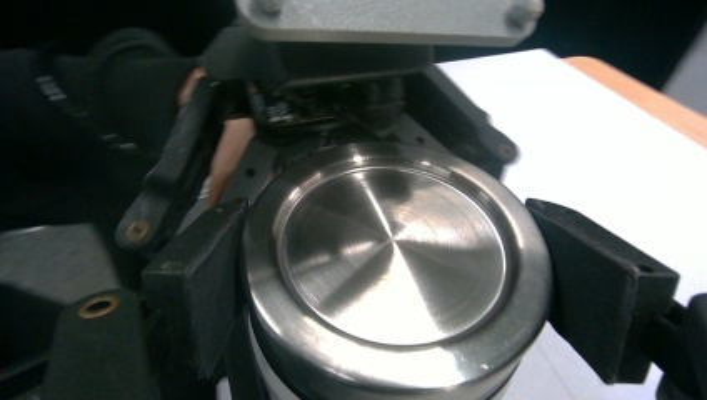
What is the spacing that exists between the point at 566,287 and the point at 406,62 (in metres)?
0.072

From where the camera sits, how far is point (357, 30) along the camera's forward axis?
7.6 centimetres

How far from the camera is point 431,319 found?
6.7 cm

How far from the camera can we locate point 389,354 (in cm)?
6.2

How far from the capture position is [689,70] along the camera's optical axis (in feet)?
4.032

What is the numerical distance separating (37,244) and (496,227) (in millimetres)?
1439

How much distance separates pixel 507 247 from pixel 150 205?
0.302 ft

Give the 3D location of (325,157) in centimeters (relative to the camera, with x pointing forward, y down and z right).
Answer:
(8.8, -1.0, -0.7)

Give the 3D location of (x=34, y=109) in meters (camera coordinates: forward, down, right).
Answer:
(0.234, -0.059, -0.207)

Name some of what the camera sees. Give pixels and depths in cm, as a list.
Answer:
- brushed metal lid (392, 250): 7.6 cm

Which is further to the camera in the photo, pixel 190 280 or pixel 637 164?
pixel 637 164

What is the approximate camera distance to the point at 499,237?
79 millimetres

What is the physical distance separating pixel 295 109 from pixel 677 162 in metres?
0.432

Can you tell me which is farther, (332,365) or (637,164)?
(637,164)

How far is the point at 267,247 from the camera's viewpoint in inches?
2.92

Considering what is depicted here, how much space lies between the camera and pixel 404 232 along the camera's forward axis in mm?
78

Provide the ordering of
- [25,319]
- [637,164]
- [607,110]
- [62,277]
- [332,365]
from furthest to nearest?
1. [62,277]
2. [607,110]
3. [637,164]
4. [25,319]
5. [332,365]

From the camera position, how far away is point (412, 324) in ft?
0.216
